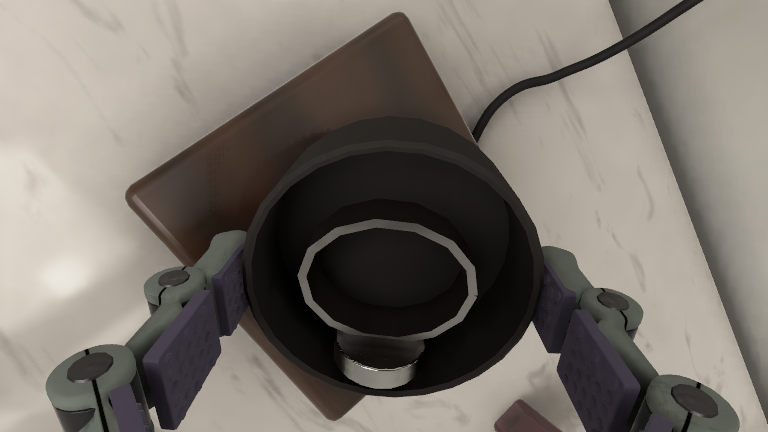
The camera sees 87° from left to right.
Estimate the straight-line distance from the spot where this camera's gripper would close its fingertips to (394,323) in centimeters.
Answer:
2.9

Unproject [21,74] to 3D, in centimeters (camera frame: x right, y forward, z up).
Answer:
(-15.9, 17.9, 6.2)

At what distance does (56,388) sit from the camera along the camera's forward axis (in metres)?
0.077

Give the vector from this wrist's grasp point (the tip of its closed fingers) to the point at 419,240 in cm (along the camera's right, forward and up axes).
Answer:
(1.1, 1.7, 1.1)

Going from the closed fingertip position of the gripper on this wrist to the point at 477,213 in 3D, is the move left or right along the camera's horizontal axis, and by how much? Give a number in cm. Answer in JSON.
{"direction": "right", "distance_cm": 3.2}

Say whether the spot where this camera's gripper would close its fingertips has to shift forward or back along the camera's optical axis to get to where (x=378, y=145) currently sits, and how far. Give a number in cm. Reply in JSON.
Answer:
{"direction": "back", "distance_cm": 3.0}

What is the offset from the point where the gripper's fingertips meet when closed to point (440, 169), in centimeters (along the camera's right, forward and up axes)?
(1.7, 0.5, 3.7)

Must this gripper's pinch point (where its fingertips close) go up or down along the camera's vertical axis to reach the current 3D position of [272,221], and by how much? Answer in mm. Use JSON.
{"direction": "up", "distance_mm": 18}

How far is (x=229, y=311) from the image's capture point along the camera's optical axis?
122mm

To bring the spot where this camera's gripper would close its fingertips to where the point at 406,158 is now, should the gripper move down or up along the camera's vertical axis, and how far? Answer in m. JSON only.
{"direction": "up", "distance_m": 0.040}

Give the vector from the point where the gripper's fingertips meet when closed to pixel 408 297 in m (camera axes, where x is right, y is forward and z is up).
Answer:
(0.007, 0.028, -0.013)

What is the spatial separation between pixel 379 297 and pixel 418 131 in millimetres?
75

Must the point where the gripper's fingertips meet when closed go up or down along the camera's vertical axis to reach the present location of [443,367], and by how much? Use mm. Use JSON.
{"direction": "down", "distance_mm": 35}

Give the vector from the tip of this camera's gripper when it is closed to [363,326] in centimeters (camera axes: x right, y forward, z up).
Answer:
(-1.0, 1.6, -2.1)

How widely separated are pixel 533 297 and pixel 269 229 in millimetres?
89

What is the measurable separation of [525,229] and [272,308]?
88mm

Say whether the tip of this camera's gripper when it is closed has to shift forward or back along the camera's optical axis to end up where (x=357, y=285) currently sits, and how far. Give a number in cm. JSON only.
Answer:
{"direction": "forward", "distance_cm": 2.6}

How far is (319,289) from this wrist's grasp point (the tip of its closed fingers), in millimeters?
31

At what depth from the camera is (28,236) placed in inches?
7.41

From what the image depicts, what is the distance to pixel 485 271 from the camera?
16.0cm
